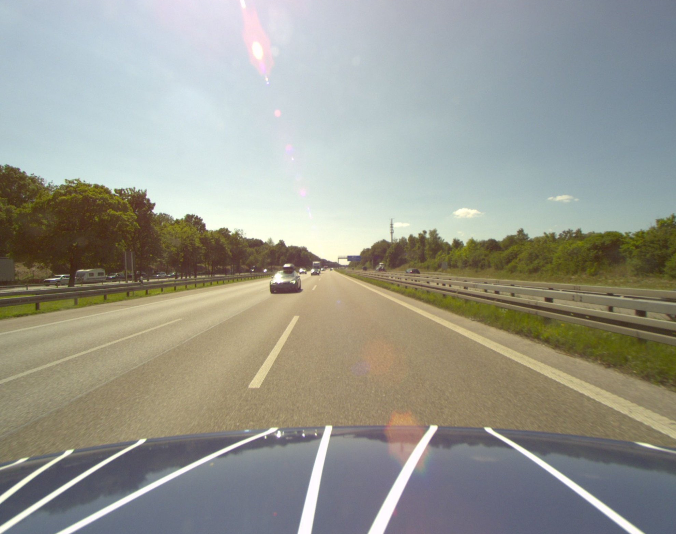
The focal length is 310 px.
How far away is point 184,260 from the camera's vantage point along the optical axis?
53.6 meters

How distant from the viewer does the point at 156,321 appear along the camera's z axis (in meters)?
10.2

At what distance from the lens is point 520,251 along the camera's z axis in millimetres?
55425

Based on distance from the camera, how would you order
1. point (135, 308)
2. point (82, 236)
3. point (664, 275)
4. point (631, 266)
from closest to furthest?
point (135, 308) → point (82, 236) → point (664, 275) → point (631, 266)

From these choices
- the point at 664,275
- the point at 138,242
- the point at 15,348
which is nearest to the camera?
the point at 15,348

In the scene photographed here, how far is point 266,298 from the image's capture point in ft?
57.6

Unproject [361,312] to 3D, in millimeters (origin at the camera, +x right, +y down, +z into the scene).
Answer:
(812, 1649, 11245)

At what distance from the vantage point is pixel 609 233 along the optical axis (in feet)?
128

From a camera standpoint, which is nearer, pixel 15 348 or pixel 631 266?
pixel 15 348

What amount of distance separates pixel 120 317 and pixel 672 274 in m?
42.6

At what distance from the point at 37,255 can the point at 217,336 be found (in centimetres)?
3112

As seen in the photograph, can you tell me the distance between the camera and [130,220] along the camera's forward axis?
28622 mm

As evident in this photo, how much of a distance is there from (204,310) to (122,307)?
516 centimetres

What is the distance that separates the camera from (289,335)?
7.72 metres

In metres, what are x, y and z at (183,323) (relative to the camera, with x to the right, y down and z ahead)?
(-4.87, 1.80, 9.60)

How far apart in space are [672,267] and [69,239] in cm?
5309

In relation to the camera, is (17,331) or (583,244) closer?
(17,331)

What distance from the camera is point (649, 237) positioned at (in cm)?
3298

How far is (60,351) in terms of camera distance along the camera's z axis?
6608mm

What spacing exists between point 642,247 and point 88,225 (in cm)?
5527

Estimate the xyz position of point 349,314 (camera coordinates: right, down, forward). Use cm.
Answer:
(38, 167, 1085)

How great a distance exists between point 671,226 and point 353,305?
3992 centimetres

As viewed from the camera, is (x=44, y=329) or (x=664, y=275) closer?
(x=44, y=329)
